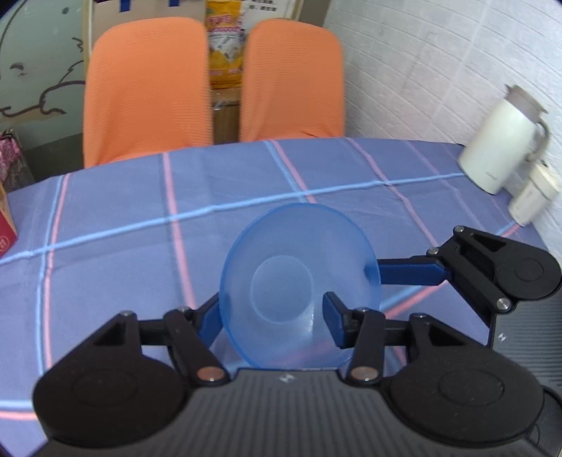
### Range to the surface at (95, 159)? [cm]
54.4

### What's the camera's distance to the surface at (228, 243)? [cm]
24.1

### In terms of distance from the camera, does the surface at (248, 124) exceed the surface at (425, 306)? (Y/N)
Y

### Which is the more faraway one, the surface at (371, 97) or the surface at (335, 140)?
surface at (371, 97)

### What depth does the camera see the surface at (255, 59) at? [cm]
61.6

